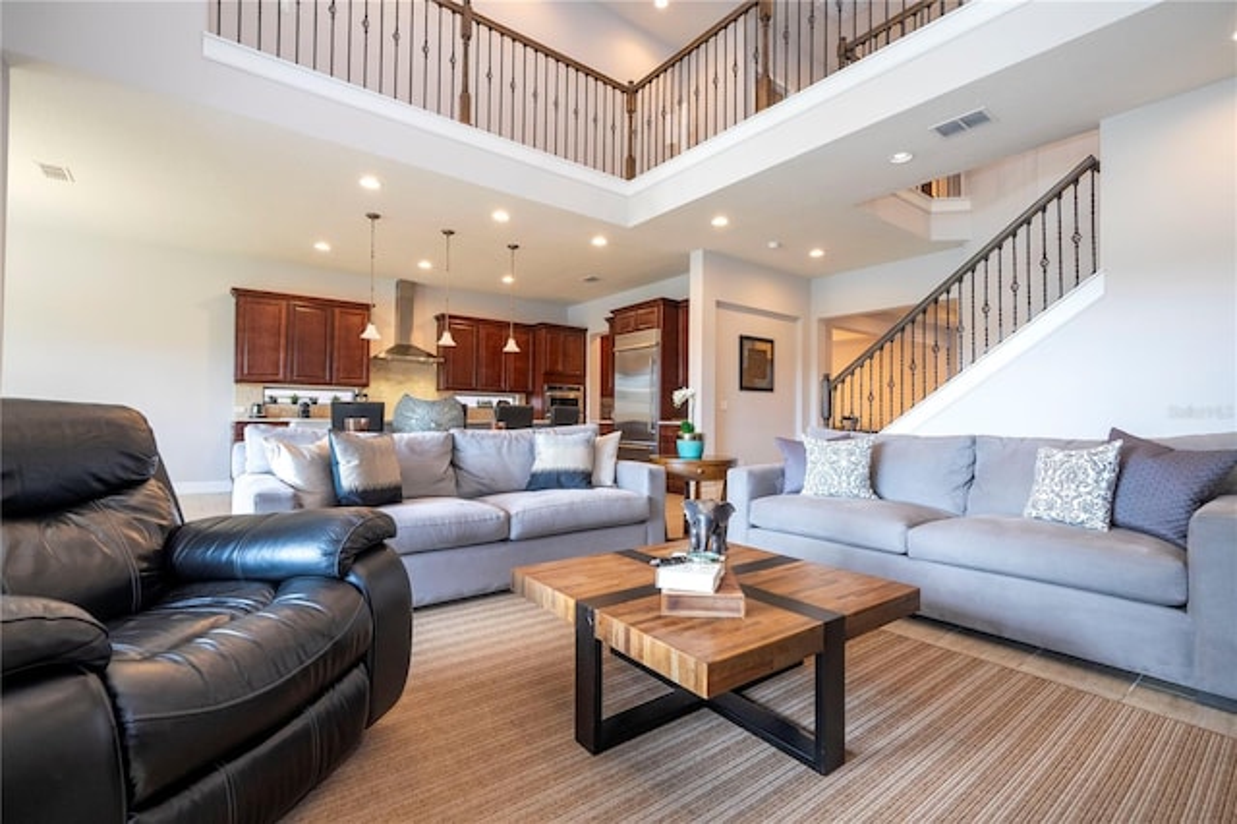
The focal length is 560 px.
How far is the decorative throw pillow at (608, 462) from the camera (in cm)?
371.0
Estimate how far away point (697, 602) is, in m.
1.502
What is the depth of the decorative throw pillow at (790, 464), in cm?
353.3
